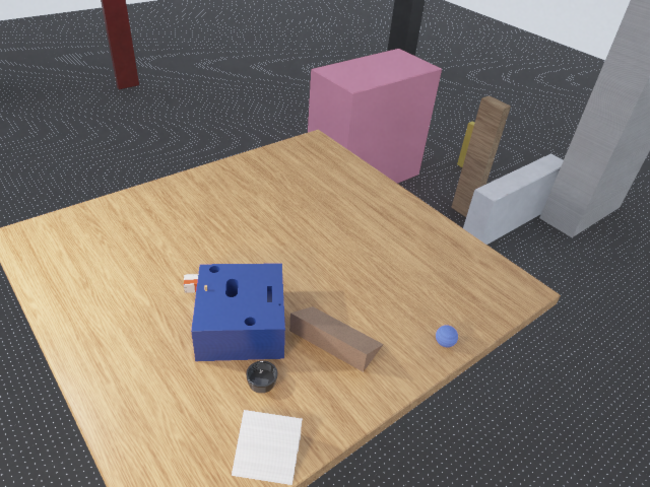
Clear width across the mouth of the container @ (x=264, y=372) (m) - 0.05 meters
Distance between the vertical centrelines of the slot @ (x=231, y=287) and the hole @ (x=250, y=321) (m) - 0.09 meters
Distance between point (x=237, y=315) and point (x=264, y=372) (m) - 0.11 meters
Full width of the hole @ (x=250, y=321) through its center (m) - 0.02 meters
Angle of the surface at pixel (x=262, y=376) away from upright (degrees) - 90 degrees
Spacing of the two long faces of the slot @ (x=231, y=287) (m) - 0.02 meters
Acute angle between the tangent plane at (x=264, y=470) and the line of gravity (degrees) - 61 degrees
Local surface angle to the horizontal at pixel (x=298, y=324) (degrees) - 89 degrees
